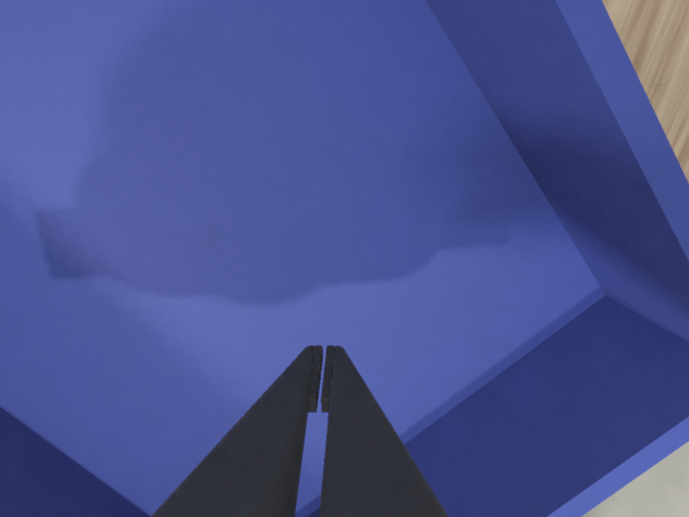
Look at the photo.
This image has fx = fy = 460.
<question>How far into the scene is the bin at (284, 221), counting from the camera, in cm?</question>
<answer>15 centimeters</answer>
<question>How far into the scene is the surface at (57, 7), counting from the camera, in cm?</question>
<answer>13 centimeters</answer>
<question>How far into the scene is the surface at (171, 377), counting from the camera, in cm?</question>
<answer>16 centimeters</answer>
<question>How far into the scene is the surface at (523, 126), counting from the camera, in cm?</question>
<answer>13 centimeters</answer>
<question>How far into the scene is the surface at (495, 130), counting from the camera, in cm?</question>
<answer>15 centimeters</answer>
